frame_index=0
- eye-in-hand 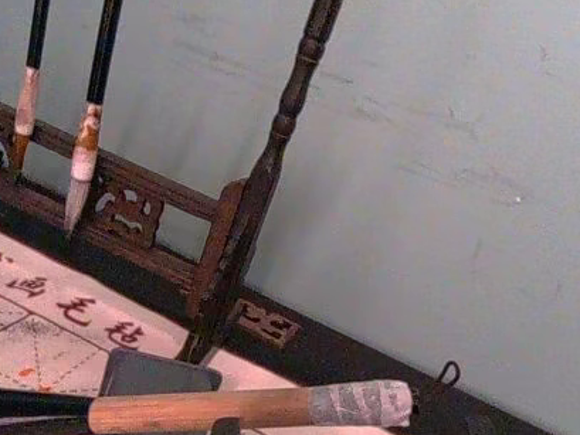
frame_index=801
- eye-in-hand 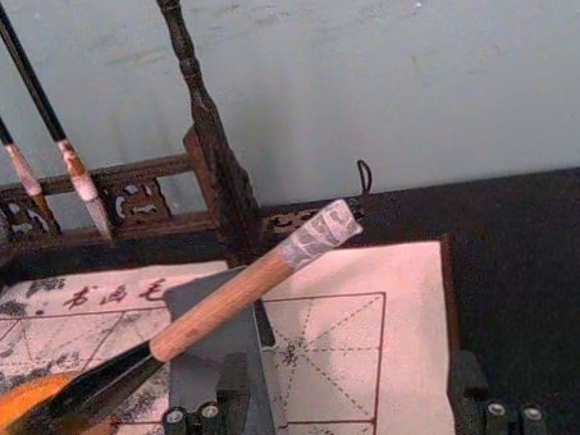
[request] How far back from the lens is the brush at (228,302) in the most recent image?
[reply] 8.7 inches
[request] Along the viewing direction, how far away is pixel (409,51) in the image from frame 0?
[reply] 14.7 inches
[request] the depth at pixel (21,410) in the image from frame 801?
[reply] 11.9 inches
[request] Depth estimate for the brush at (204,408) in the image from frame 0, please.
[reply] 7.6 inches
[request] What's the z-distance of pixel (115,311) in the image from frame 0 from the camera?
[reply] 14.6 inches
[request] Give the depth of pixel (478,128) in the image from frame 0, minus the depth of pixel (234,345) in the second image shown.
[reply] 5.2 inches
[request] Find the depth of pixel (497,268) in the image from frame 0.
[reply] 15.5 inches
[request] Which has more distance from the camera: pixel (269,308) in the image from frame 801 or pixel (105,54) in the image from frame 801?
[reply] Pixel (105,54) in the image from frame 801
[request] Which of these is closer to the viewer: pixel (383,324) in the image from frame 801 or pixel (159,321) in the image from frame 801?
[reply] Pixel (383,324) in the image from frame 801
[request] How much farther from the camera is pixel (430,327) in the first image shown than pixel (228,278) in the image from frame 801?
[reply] 5.6 inches
